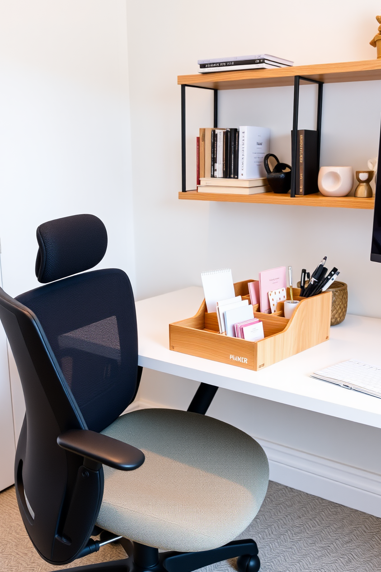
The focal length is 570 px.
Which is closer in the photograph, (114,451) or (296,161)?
(114,451)

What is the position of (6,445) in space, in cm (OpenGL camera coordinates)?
(-70, -60, -216)

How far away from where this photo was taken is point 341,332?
1.75 meters

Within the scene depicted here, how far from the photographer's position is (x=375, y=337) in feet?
5.58

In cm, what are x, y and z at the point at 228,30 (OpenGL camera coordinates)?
(14, 93, -211)

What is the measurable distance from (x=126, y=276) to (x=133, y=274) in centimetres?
104

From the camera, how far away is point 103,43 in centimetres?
233

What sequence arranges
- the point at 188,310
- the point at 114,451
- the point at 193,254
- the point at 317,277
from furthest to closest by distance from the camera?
the point at 193,254
the point at 188,310
the point at 317,277
the point at 114,451

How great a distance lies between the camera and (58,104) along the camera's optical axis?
7.16 feet

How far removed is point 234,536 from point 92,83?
181 centimetres

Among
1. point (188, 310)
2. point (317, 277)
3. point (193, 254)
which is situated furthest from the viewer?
point (193, 254)

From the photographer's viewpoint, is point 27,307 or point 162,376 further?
point 162,376

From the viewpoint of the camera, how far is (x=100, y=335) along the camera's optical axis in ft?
4.85

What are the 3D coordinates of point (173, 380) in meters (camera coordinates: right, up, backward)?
(-0.07, -0.42, -2.55)

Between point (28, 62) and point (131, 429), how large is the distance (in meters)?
1.35

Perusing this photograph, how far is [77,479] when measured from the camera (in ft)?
3.80

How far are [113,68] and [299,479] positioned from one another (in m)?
1.82

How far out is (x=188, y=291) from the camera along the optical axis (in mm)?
2297

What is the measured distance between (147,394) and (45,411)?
1.53m

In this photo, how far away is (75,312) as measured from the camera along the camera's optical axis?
1.41 metres

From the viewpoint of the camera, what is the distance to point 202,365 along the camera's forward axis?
4.83 ft

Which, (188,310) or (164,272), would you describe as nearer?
(188,310)

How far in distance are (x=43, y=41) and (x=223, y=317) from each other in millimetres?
1293
